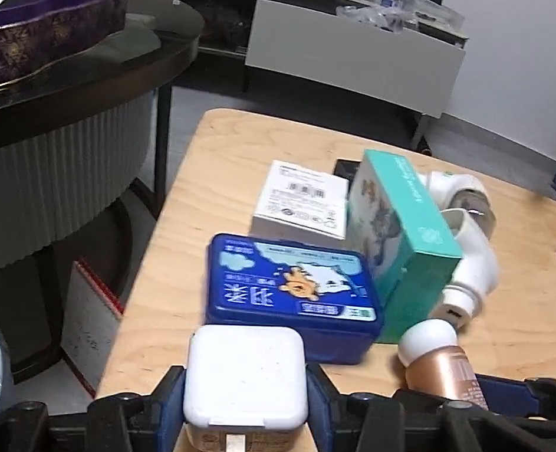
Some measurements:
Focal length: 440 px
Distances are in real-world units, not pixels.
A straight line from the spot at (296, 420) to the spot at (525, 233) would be 37.3 centimetres long.
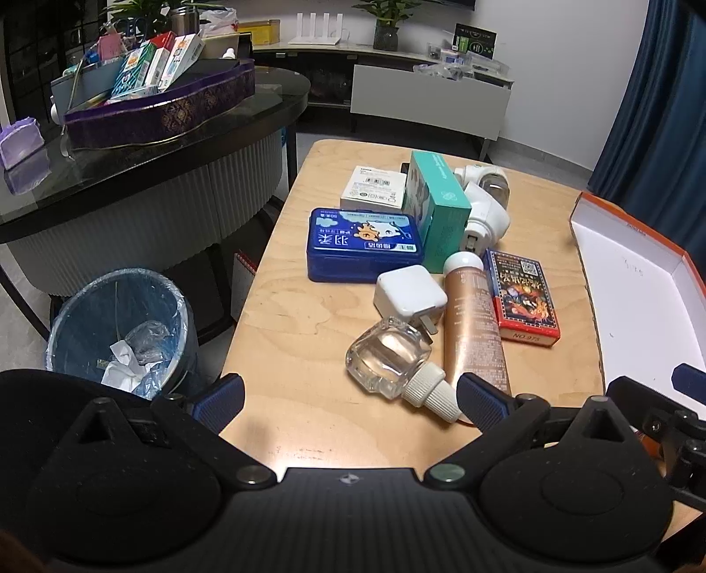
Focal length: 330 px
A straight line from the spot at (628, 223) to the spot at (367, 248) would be 40.3 centimetres long.
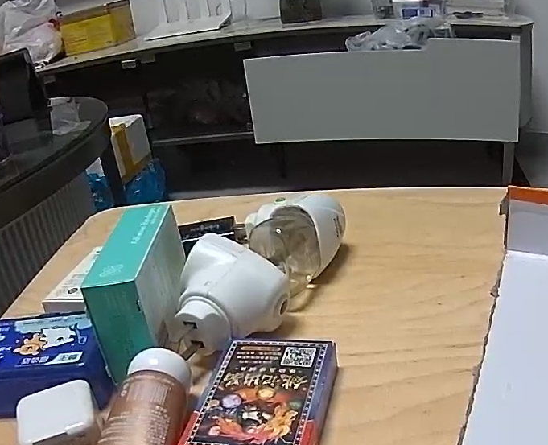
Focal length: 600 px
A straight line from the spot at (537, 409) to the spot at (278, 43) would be 128.5 centimetres long.
